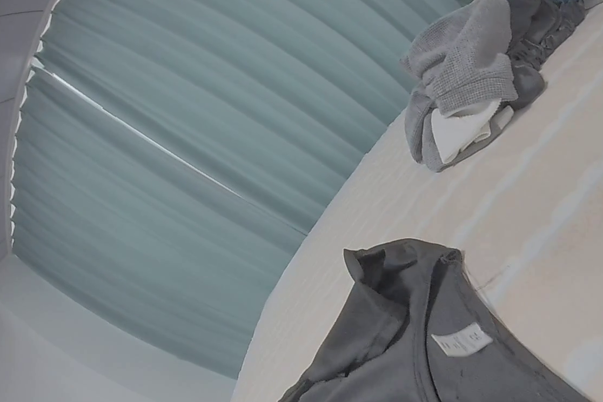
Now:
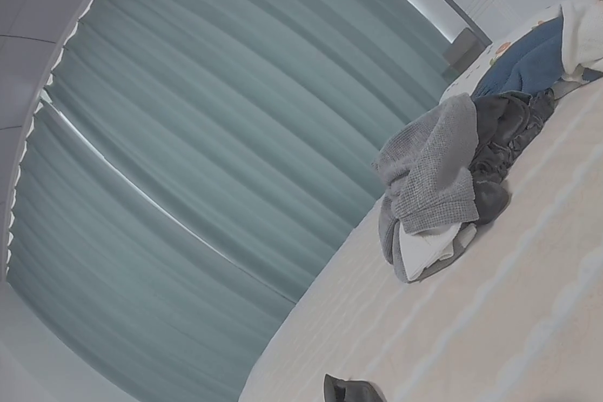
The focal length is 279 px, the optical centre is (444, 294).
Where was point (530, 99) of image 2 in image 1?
[562, 4]
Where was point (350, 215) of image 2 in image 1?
[362, 143]
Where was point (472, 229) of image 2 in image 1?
[509, 111]
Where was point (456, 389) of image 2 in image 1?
[507, 234]
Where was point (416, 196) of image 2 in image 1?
[456, 73]
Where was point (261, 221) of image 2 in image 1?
[271, 153]
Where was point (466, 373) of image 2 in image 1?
[516, 219]
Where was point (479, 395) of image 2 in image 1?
[534, 232]
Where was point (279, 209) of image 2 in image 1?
[289, 140]
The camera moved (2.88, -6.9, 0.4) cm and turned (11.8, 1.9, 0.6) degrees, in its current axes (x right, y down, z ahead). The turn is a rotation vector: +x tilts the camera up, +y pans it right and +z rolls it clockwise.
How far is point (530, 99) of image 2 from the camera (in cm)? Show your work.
Same point in image 1: (562, 4)
Lens distortion: too large to triangulate
Depth: about 34.8 cm
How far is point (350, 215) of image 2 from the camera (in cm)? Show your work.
Same point in image 1: (362, 143)
Lens distortion: too large to triangulate
Depth: about 145.5 cm
